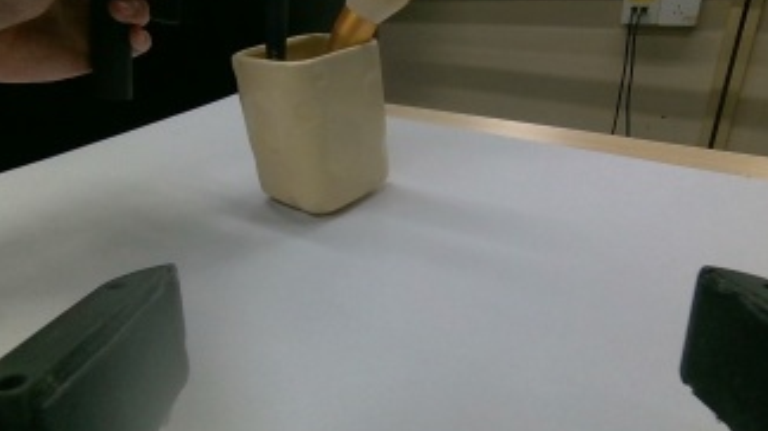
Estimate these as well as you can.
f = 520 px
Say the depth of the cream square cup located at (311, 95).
31.9 centimetres
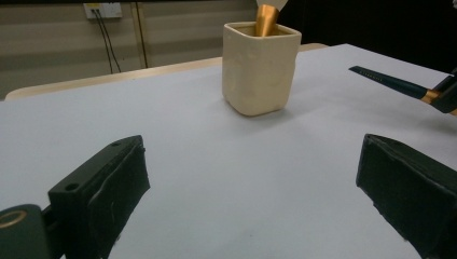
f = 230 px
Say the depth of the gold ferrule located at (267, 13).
31.2 centimetres
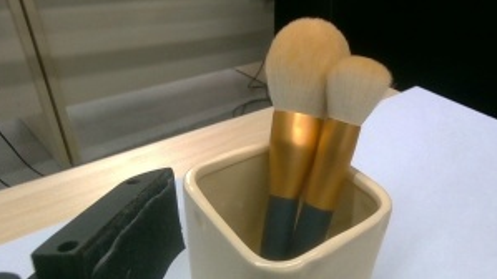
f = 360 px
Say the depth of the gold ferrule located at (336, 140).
17.8 centimetres
